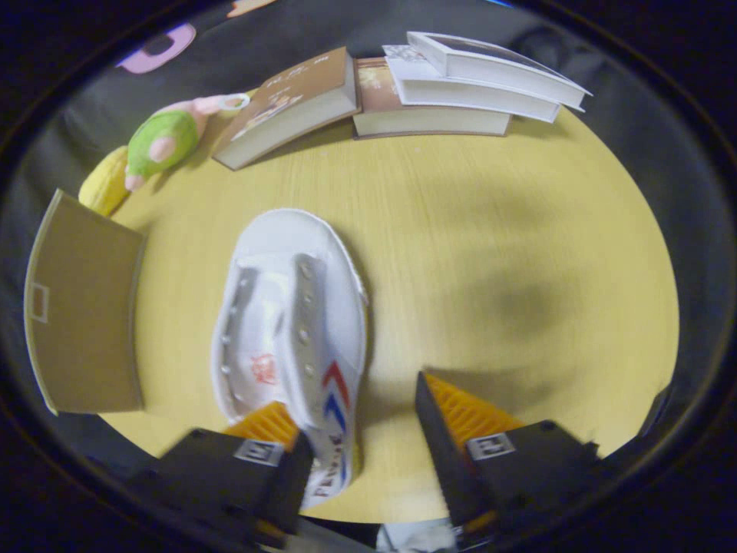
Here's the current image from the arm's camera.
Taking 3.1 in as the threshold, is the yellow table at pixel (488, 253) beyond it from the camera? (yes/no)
yes

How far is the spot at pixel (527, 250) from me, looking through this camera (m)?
0.174 m

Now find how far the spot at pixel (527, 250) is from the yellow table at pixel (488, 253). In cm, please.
3.7 cm

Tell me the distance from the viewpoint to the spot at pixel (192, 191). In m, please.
0.247 m

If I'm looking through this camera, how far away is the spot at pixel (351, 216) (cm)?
20.3 cm

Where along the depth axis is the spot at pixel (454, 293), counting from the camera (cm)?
17.6 cm

